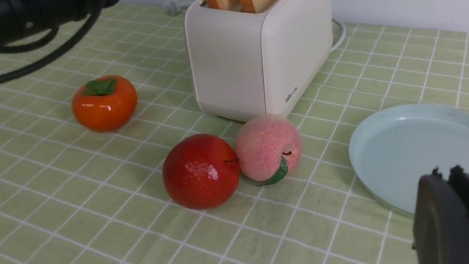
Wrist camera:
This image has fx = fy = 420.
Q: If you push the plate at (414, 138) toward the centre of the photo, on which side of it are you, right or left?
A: right
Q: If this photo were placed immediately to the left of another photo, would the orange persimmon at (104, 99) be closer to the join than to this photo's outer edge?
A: no
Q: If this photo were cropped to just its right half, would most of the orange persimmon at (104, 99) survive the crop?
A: no
